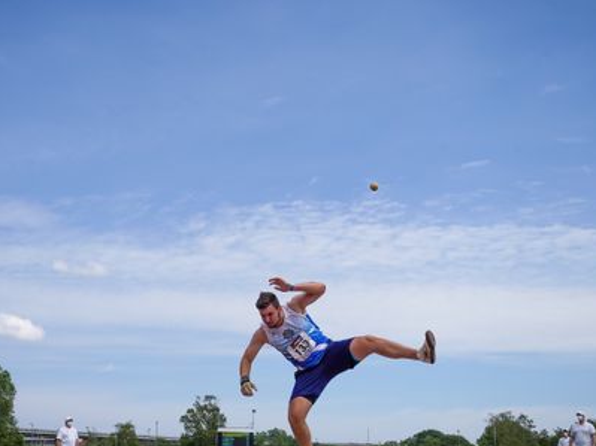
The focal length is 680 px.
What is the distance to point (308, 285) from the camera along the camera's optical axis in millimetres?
7374

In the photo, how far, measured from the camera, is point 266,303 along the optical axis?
748cm

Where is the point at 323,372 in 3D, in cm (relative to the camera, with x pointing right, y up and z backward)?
(28, -169, -772)

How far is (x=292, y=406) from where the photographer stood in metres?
7.49

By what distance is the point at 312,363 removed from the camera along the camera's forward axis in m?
7.78

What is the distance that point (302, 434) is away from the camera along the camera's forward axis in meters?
7.44

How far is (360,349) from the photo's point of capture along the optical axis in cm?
744

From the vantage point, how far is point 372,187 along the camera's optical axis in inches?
547

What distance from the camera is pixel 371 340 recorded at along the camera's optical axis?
7.32 m

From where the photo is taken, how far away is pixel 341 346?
7.62 meters
